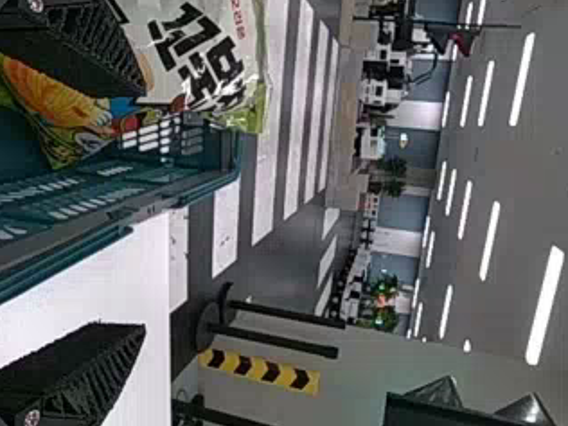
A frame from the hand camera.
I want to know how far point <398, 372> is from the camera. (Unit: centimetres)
256
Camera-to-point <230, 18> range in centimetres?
30
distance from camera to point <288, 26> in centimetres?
340
